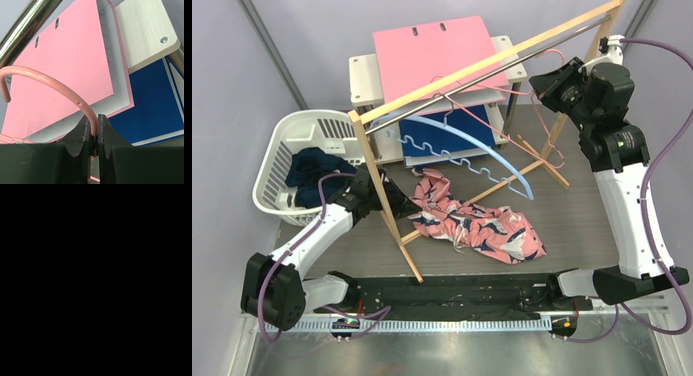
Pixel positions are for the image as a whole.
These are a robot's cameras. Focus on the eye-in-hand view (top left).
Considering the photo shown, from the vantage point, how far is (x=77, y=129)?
10.5 centimetres

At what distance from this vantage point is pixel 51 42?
0.417m

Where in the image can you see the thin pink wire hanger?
(42, 76)

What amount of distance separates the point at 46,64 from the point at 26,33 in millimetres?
319

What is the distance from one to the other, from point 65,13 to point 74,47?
0.426ft

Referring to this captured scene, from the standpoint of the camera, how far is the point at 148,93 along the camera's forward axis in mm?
533

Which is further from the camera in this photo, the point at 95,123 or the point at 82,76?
the point at 82,76

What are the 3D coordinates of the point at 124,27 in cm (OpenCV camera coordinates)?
(6.9, -13.4, 38.0)

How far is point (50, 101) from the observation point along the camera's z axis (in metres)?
0.330

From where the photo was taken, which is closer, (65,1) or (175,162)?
(175,162)

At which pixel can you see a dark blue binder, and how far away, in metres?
[154,105], 0.508 metres

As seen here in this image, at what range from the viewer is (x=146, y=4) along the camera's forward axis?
36.5cm

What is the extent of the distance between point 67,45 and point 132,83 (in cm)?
29.4

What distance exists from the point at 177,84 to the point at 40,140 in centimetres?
42.7

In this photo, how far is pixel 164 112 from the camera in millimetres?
481

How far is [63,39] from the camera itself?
383 millimetres

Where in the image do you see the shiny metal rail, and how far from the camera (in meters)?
[14,40], 0.086 meters

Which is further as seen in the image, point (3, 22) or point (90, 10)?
point (3, 22)

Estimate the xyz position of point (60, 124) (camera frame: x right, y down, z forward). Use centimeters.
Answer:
(-6.4, 6.8, 38.0)

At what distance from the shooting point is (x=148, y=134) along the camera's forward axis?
489 mm
